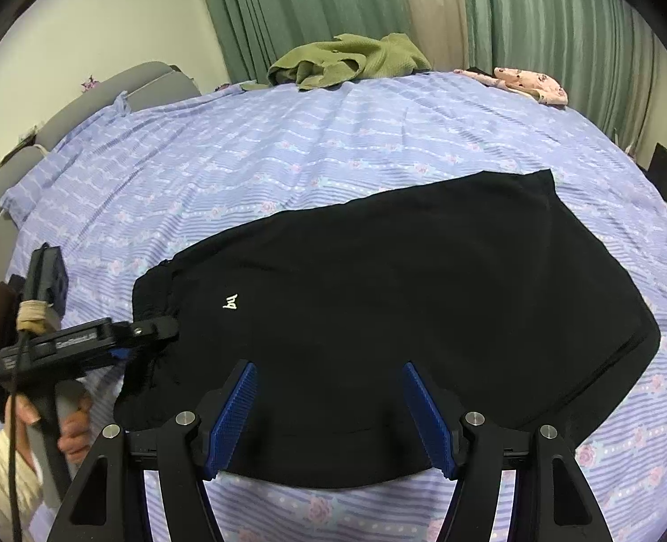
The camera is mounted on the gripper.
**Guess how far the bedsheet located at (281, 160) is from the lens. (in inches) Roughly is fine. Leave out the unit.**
15

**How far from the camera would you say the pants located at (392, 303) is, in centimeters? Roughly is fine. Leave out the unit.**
20

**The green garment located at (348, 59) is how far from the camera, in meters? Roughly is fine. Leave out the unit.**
0.70

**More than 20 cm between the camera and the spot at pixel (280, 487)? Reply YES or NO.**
NO

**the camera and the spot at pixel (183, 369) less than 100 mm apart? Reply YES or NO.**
NO

